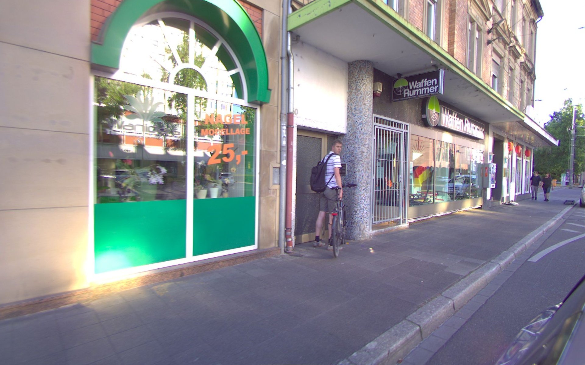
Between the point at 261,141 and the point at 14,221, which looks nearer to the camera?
the point at 14,221

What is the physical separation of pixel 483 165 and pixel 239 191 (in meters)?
11.9

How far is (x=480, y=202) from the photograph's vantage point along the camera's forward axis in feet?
40.1

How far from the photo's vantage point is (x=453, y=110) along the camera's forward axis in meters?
9.51

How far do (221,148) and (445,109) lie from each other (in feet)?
23.9

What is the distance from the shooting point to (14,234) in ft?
9.09

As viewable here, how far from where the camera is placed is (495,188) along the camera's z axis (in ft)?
51.5

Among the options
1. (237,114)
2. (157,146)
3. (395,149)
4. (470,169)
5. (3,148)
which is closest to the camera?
(3,148)

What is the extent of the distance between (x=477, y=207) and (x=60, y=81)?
14.1 meters

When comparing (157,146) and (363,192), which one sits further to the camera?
(157,146)

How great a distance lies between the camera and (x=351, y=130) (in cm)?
643

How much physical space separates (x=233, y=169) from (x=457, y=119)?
813 centimetres

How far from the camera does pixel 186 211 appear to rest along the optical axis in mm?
4063

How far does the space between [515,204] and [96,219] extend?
671 inches

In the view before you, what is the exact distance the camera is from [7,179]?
2.74m

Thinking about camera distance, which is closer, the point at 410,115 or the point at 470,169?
the point at 410,115

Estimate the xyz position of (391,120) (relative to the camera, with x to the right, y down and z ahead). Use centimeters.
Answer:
(253, -138, 744)

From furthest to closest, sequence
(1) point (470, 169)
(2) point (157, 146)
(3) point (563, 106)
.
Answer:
1. (3) point (563, 106)
2. (1) point (470, 169)
3. (2) point (157, 146)

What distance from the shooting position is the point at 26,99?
282 centimetres

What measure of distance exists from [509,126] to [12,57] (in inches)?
702

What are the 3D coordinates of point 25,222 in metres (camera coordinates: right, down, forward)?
(-2.45, 0.39, 2.82)

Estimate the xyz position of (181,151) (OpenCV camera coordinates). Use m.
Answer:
(-2.66, -0.66, 7.52)

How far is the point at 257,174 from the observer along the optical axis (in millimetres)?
4896
